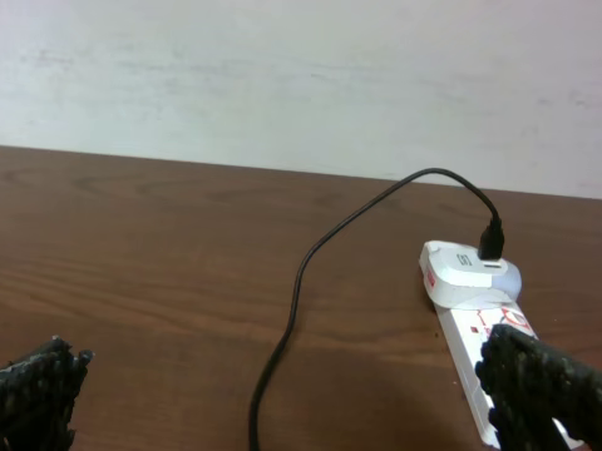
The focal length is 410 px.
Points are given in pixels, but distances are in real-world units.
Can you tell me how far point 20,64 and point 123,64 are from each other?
163mm

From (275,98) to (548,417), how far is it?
54.1 centimetres

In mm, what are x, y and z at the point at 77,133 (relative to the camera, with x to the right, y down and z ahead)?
(-351, -145, 608)

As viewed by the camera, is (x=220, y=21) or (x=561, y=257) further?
(x=220, y=21)

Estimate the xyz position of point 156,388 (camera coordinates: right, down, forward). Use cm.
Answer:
(-10.0, 11.3, 27.3)

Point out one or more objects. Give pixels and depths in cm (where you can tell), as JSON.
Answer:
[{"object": "socket", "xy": [457, 273], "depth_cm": 32.9}, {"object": "cable", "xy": [299, 282]}]

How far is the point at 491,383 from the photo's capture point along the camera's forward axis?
94 mm

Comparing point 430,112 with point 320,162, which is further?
point 320,162

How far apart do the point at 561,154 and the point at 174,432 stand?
0.603 m

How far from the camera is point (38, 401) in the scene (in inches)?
3.02

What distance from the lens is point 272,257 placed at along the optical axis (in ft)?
1.376

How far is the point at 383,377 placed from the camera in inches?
11.88

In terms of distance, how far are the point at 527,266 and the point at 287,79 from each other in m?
0.368

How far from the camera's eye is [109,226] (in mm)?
447

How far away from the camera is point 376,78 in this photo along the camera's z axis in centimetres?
55.4

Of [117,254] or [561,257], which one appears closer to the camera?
[117,254]

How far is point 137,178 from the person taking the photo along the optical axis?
558 mm

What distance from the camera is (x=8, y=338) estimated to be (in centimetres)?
29.8
